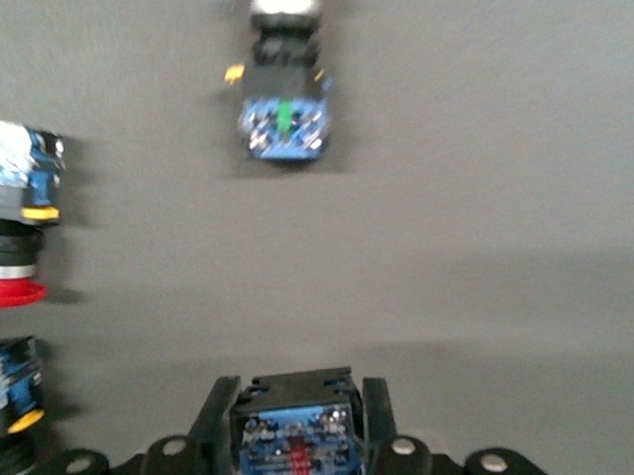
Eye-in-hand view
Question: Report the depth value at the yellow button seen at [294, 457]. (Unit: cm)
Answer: That's 14.3cm.

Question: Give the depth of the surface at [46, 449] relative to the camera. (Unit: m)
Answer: 0.257m from the camera.

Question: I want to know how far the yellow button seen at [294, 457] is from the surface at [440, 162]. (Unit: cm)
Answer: roughly 14.8cm

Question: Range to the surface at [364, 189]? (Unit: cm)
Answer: 23.8cm from the camera.

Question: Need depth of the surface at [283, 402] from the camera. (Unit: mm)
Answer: Close to 148mm.

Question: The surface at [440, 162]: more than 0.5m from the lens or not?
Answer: no

